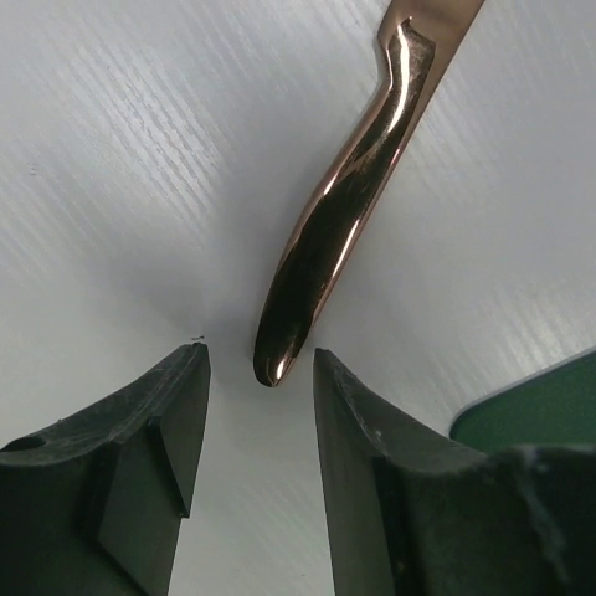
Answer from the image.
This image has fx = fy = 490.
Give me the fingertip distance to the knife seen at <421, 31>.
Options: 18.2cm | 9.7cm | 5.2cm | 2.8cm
9.7cm
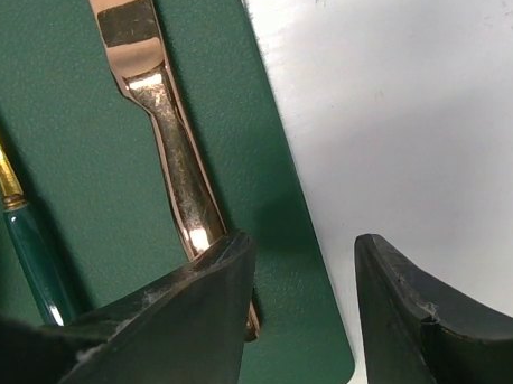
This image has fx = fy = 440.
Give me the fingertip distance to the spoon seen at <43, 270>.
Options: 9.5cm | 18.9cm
9.5cm
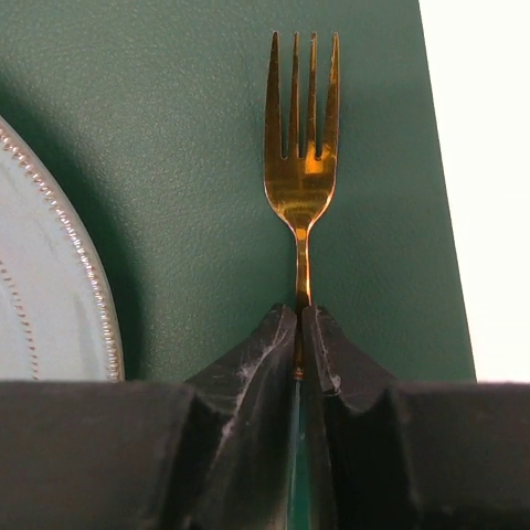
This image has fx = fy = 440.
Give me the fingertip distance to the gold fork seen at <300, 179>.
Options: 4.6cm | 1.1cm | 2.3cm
4.6cm
